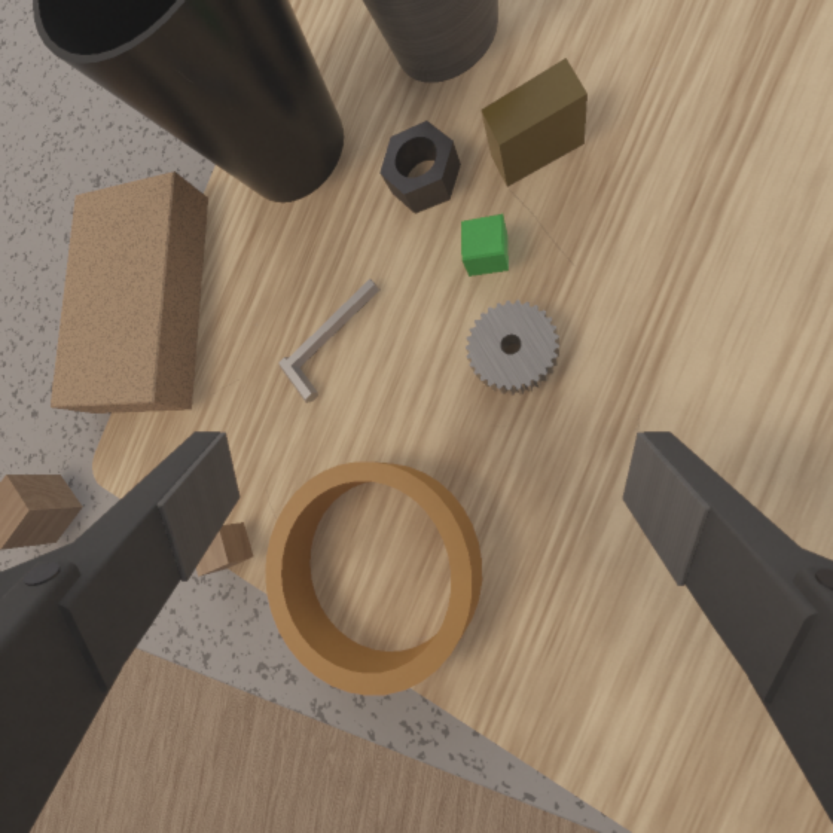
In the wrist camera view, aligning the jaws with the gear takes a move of 3.2 centimeters right and 1.5 centimeters up.
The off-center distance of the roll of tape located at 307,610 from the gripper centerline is 5.4 centimeters left.
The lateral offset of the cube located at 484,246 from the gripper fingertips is 2.3 centimeters right.
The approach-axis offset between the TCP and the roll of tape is 3.9 centimeters.
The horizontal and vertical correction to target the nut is 0.8 centimeters left and 8.6 centimeters up.
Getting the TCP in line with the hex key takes 5.4 centimeters left and 0.3 centimeters up.
